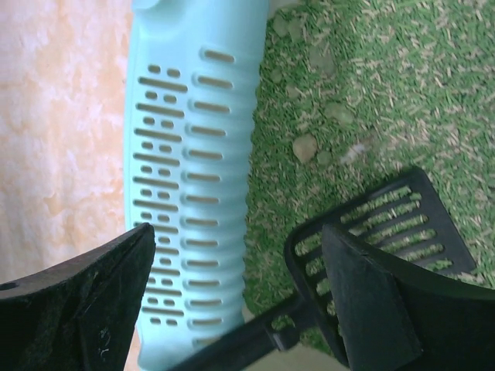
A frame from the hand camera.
From the fingertips, the distance to the handle at column 248, row 343 comes to 8.1 cm.
